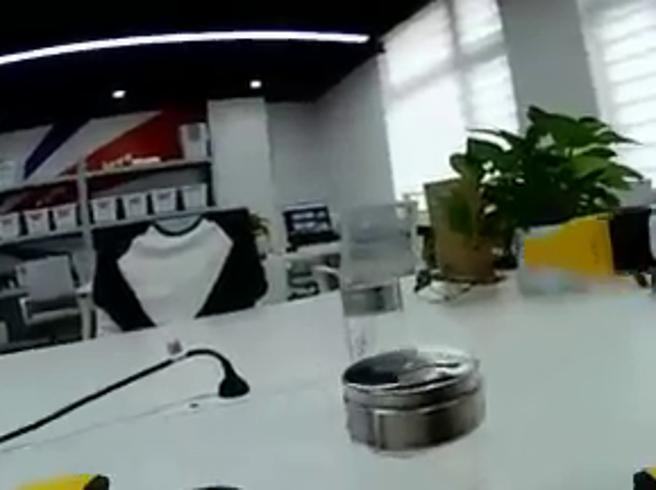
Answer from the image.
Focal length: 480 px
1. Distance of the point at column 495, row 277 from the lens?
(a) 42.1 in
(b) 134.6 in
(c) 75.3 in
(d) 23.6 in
a
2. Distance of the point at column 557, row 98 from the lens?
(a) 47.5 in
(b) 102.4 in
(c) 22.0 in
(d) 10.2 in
b
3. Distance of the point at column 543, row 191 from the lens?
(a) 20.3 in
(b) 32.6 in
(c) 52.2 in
b
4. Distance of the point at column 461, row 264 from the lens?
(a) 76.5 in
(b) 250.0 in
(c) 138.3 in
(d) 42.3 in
d
